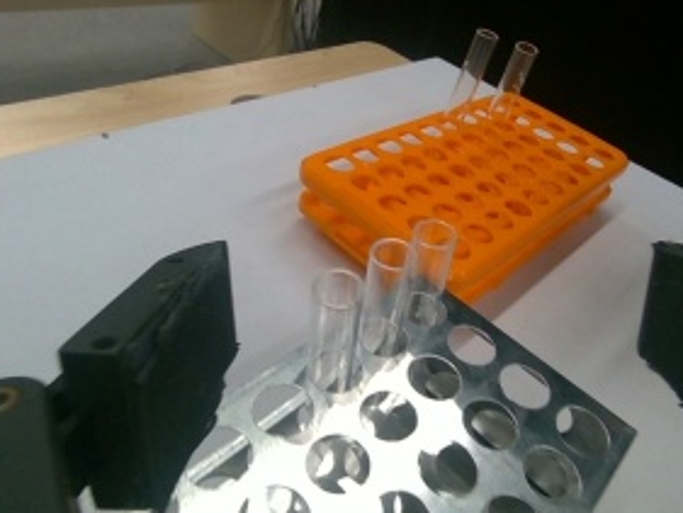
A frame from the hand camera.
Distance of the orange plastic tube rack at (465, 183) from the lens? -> 12.8 inches
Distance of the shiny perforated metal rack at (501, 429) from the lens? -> 6.6 inches
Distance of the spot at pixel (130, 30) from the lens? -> 79.9 inches
